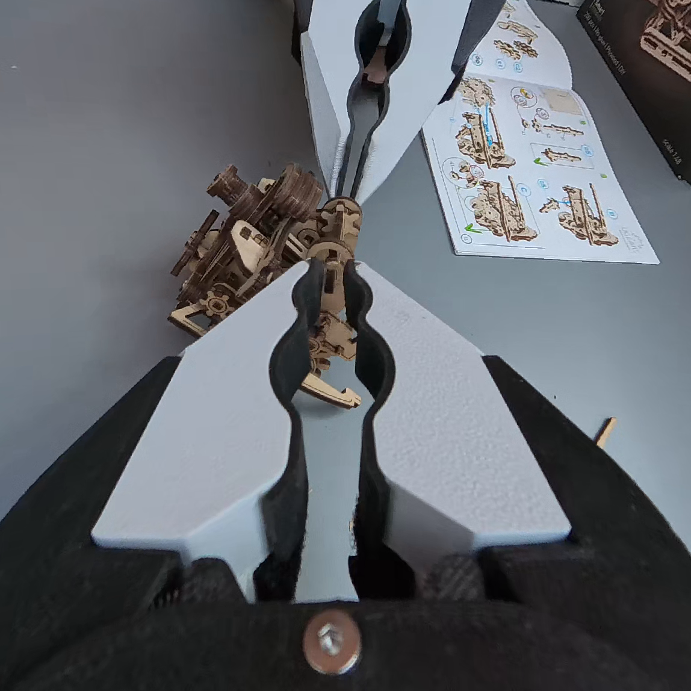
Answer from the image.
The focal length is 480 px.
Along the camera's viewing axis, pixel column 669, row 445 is 24 centimeters out.
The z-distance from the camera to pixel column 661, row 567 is 6 centimeters.
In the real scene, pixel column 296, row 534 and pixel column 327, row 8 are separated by 19 centimeters, point to point.
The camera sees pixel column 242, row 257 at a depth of 15 centimeters.
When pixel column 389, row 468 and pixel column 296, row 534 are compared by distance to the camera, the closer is pixel column 389, row 468.
